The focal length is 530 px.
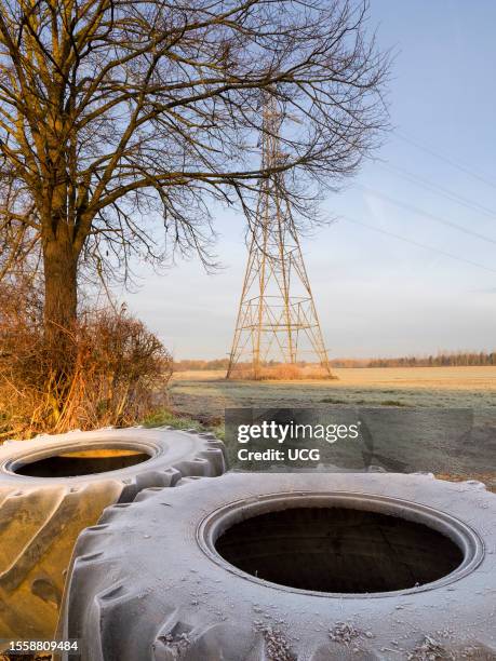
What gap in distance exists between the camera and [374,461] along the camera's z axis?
7.45 metres

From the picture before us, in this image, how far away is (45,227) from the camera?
9.82 m

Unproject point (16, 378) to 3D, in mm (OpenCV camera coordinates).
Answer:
(-3295, 685, 7488)

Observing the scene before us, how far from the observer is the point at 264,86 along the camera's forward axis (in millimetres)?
9477

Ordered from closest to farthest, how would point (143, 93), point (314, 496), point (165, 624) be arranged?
point (165, 624), point (314, 496), point (143, 93)

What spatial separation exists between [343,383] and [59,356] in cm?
1145

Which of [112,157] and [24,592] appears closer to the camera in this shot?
[24,592]

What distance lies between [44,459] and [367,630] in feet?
10.3

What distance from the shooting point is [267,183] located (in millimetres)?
10539

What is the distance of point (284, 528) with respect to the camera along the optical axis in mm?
2090

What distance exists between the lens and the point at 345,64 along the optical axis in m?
9.53

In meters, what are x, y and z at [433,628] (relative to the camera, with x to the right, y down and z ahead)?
(0.42, 0.68, 1.19)

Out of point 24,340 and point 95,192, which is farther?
point 95,192

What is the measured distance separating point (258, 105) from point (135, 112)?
7.64 ft

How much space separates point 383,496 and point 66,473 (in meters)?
2.62

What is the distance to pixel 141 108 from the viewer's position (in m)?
9.45

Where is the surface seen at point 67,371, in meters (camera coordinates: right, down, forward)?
(-2.56, 0.58, 7.46)

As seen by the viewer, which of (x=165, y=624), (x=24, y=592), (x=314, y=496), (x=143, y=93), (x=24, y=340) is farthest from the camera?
(x=143, y=93)

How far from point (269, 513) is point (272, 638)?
923mm

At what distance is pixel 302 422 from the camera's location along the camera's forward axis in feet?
28.8

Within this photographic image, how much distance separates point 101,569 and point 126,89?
403 inches

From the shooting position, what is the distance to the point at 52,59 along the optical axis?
8.08 meters
